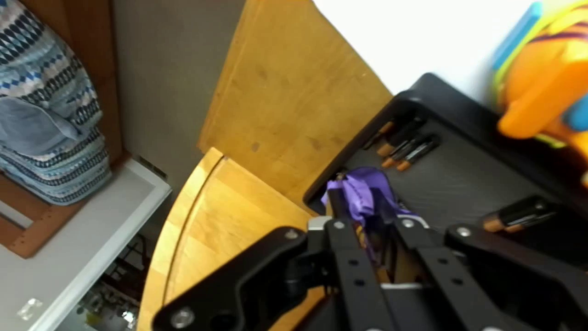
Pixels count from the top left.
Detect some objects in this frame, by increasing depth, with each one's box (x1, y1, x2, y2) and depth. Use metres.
orange plastic toy: [498, 6, 588, 168], 0.142 m
black plastic tray: [303, 74, 588, 264], 0.189 m
white paper: [314, 0, 534, 105], 0.198 m
patterned cushion: [0, 0, 111, 205], 1.285 m
wooden chair: [0, 0, 123, 258], 1.443 m

